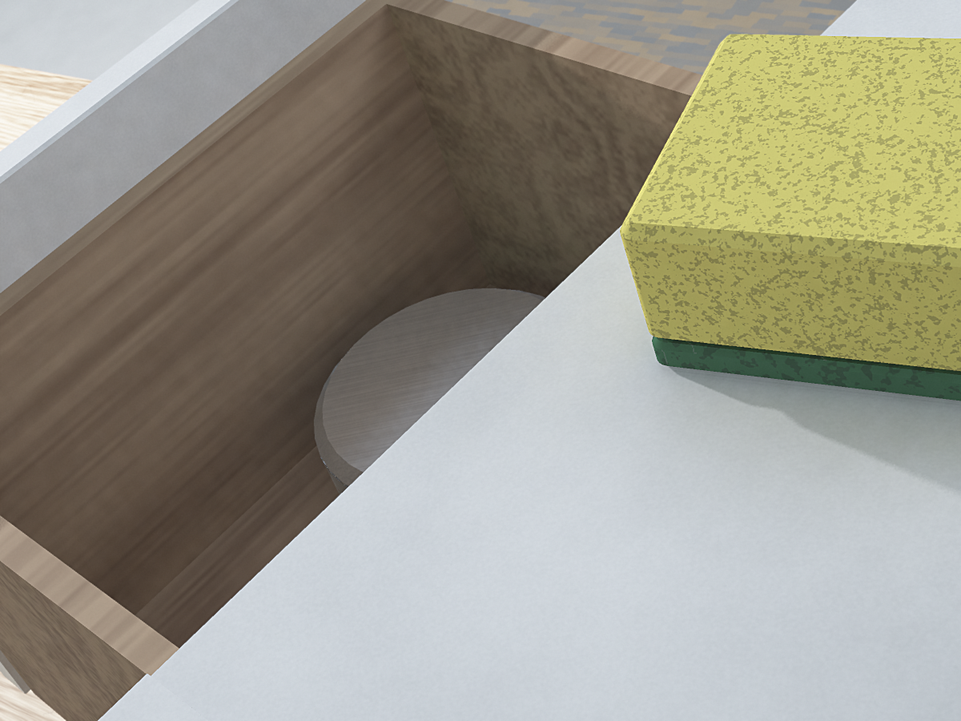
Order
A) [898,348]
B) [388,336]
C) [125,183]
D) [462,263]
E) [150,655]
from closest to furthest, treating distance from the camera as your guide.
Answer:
[898,348]
[150,655]
[125,183]
[388,336]
[462,263]

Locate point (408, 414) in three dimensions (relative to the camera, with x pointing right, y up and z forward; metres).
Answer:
(-0.021, -0.015, 0.494)

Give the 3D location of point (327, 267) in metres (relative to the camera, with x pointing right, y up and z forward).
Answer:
(-0.046, 0.028, 0.525)

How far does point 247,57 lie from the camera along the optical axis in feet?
1.60

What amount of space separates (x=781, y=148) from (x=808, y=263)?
0.083 feet

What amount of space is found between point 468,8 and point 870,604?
277 millimetres

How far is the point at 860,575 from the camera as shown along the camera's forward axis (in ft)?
0.86

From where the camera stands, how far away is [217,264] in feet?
1.62

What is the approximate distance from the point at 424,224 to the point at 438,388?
0.237 feet

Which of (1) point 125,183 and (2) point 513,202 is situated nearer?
(1) point 125,183

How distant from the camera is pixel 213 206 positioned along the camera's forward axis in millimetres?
486

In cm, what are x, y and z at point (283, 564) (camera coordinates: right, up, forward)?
(-3.4, -3.5, 29.8)

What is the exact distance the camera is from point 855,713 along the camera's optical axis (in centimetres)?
24.6

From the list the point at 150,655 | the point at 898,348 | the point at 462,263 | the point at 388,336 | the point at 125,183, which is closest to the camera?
the point at 898,348

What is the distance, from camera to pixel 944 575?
0.848ft

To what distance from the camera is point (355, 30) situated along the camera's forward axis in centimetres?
50.1

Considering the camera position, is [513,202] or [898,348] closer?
[898,348]

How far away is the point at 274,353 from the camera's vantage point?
1.710 ft

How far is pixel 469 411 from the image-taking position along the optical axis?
0.31 m

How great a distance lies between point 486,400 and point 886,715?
0.322ft

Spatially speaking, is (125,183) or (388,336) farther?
(388,336)

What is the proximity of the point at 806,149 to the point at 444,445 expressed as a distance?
81 mm

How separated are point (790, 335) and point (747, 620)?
0.165ft
